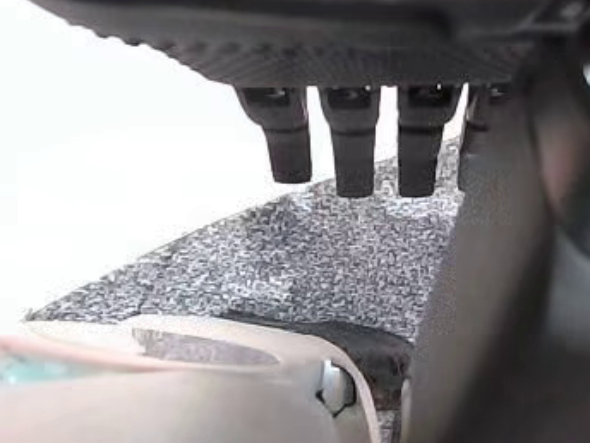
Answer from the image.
Query: Figure out the depth difference between the point at column 417, row 277 and the closer point at column 494, row 215
Reply in plain English.
Result: The gap is 0.436 meters.
Query: Determine the additional camera distance of the point at column 160, row 280 over the point at column 194, row 418. Reply in plain English.
Result: 0.401 meters behind.
Query: Work out whether the point at column 381, row 55 or the point at column 381, row 313 is the more distant one. Reply in plain English.
Result: The point at column 381, row 313 is further.
Query: distance camera the point at column 131, row 36
Reply in plain English.
Result: I'd estimate 0.071 meters.
Query: Please give distance of the point at column 494, row 215 from the point at column 381, row 55. Reply in plain English.
Result: Roughly 0.027 meters in a straight line.
